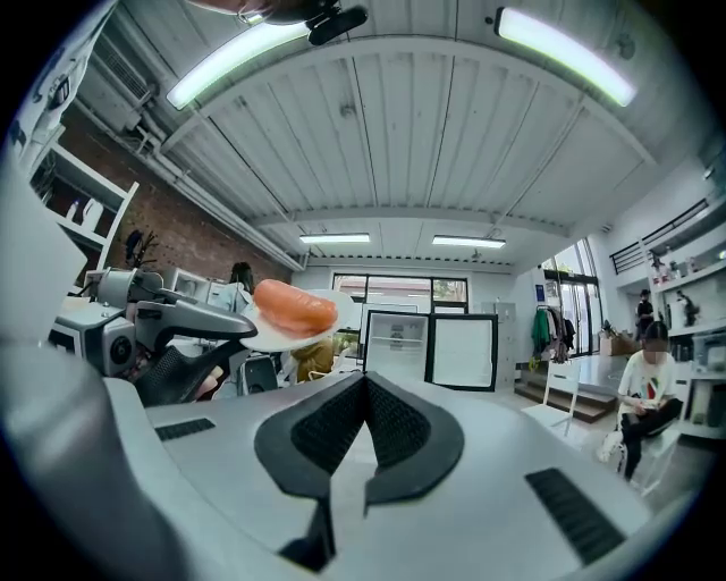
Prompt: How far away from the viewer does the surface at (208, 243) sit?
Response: In this image, the depth of the surface at (208, 243) is roughly 207.7 centimeters.

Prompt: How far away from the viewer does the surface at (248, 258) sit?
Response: In this image, the depth of the surface at (248, 258) is roughly 297.4 centimeters.

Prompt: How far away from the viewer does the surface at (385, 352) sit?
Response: In this image, the depth of the surface at (385, 352) is roughly 123.5 centimeters.

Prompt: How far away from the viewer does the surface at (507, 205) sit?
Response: In this image, the depth of the surface at (507, 205) is roughly 187.3 centimeters.

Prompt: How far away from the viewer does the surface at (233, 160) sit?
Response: In this image, the depth of the surface at (233, 160) is roughly 152.2 centimeters.

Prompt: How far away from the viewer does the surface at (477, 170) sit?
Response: In this image, the depth of the surface at (477, 170) is roughly 150.4 centimeters.

